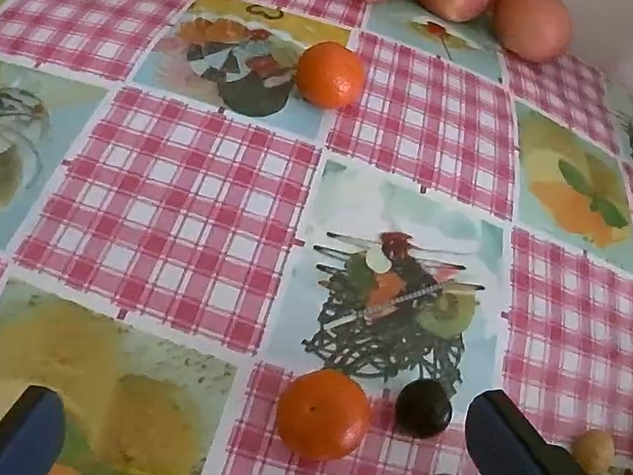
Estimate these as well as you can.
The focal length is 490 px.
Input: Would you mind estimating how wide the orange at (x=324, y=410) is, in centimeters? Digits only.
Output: 3.6
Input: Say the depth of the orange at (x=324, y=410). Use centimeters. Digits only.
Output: 17.4
